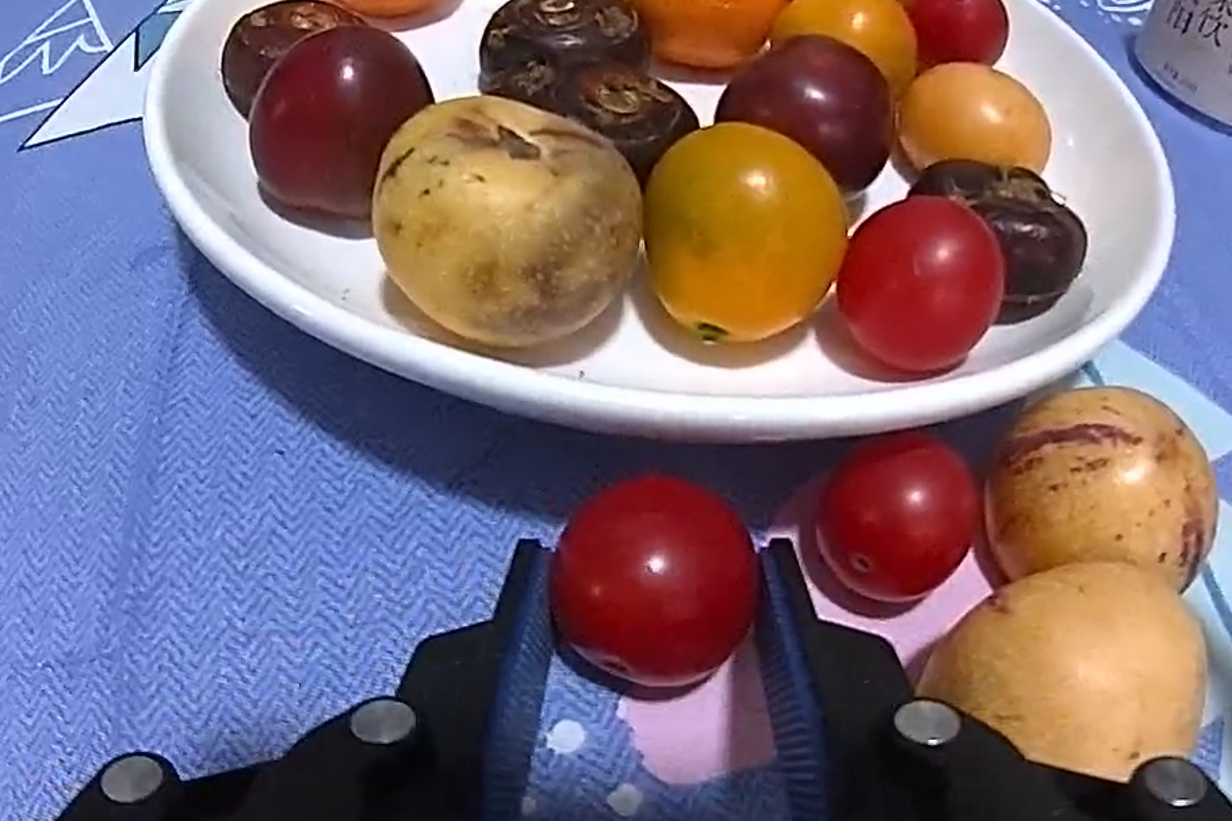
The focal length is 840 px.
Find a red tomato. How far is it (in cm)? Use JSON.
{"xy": [657, 577], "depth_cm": 10.7}
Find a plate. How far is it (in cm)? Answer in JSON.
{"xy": [1114, 157], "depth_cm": 18.9}
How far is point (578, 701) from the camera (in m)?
0.12
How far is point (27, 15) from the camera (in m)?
0.24
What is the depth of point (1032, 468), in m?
0.13
